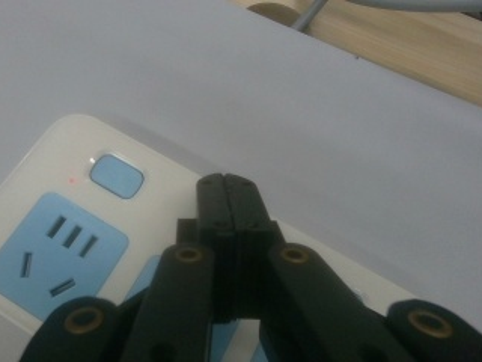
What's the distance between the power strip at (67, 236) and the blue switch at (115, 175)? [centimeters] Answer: approx 2.6 centimeters
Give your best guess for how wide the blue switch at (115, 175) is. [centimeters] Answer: About 1.1 centimeters.
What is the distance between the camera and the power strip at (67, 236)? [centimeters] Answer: I'd estimate 10.6 centimeters.
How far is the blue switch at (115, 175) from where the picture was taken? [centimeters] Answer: The camera is 11.5 centimeters from the blue switch at (115, 175).
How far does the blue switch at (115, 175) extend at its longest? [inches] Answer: That's around 0.7 inches.
